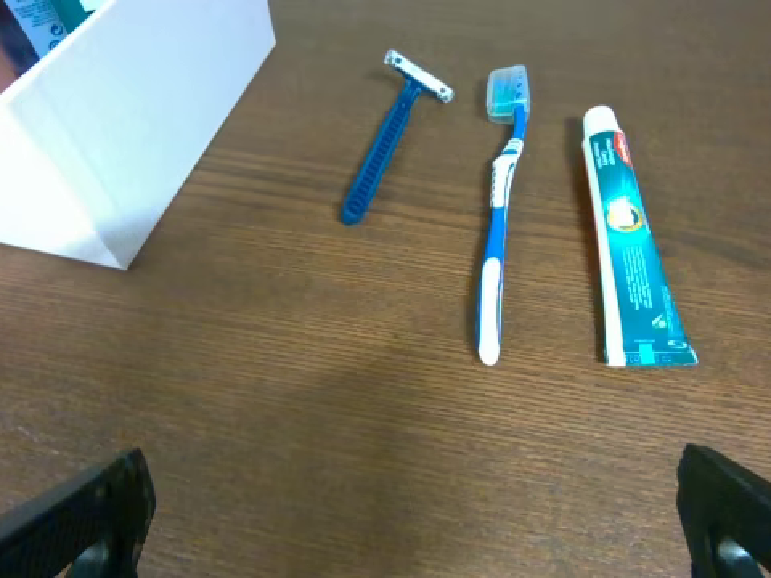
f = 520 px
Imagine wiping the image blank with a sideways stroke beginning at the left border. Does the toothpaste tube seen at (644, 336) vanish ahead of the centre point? no
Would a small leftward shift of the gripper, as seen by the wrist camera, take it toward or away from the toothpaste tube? away from
